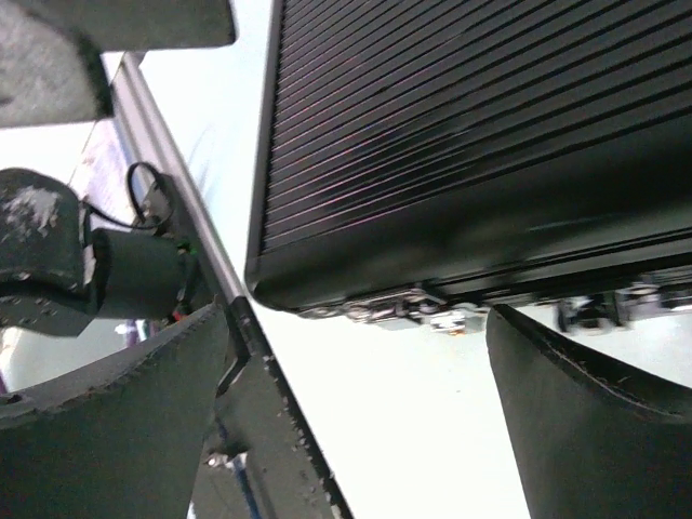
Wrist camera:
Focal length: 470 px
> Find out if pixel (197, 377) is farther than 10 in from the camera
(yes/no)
No
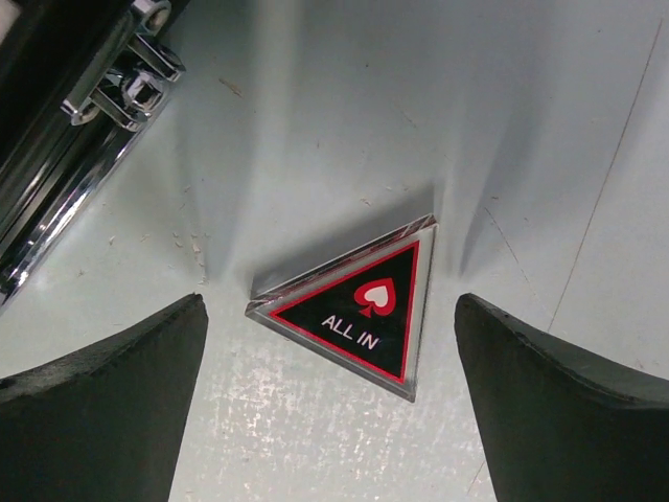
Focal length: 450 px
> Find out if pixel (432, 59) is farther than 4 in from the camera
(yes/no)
Yes
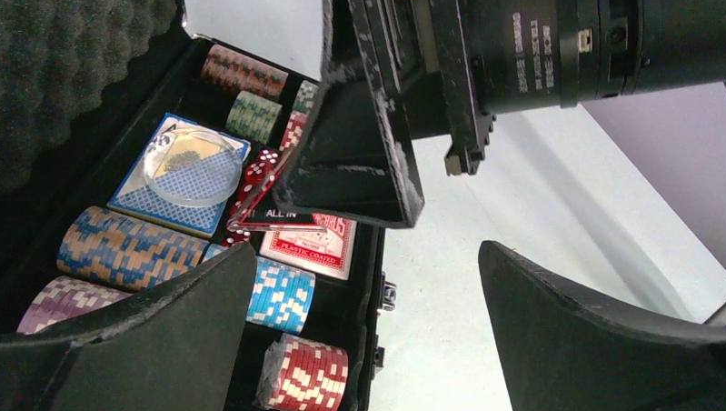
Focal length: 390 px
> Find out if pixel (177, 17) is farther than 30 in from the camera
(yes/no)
No
